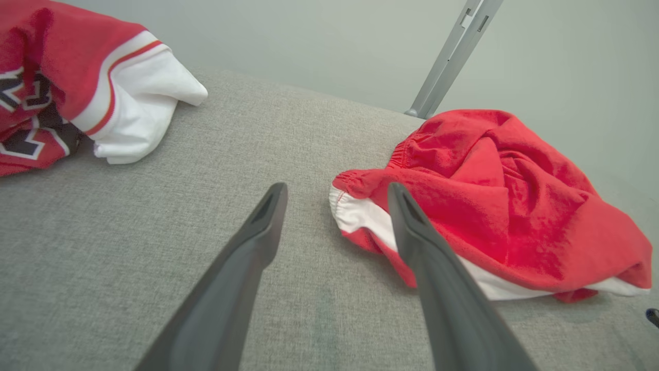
Prompt: depth of the spot at [139, 238]
No need to be exact. Don't use digits.
Response: One hundred forty-eight millimetres.

Prompt: So how far away from us is the spot at [103, 77] in this picture? No need to be exact. Don't use digits.
Response: One hundred forty-eight millimetres.

Prompt: Ranking the spot at [518, 42] and the spot at [150, 46] by distance from the camera, which comes out farther?
Response: The spot at [518, 42].

Prompt: For this image, determine the depth of the spot at [577, 53]. No need to be exact. Don't use digits.
Response: Five hundred ninety-nine millimetres.

Prompt: Next, the distance between the spot at [518, 42] and the spot at [423, 31]. No need to be exact. Don't use digits.
Response: Two hundred forty-two millimetres.

Prompt: Determine the distance from the spot at [150, 46] to the spot at [103, 77]. No need to be exact. Don't use digits.
Response: Fifty-two millimetres.

